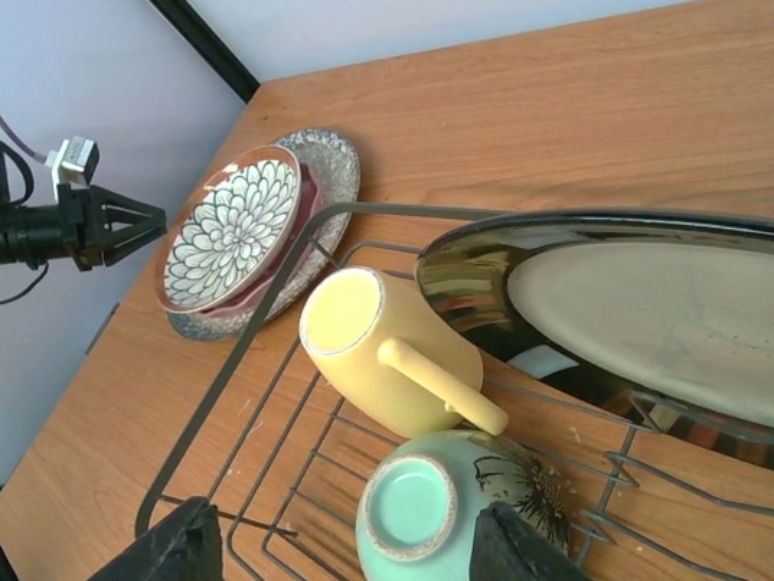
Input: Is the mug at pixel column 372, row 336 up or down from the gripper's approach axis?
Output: Move down.
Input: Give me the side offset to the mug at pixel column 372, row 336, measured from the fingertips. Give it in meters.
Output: Looks like 0.012 meters to the right.
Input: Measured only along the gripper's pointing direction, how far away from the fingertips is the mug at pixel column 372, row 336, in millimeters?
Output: About 189 millimeters along the axis.
